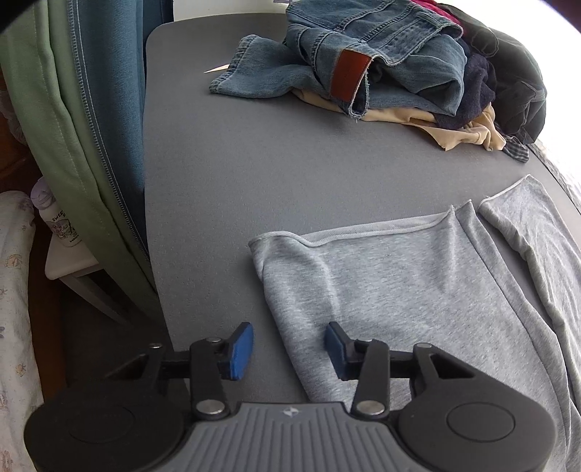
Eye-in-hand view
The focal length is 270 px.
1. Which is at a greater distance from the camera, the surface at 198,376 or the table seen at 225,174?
I'd go with the table seen at 225,174.
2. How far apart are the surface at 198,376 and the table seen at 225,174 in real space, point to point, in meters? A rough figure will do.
Best guess: 0.20 m.
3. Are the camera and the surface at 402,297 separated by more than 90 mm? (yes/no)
Yes.
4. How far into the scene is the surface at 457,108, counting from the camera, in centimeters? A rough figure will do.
The depth is 28 cm.
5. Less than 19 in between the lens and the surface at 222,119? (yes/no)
Yes.
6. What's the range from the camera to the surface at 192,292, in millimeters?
Maybe 174 mm.
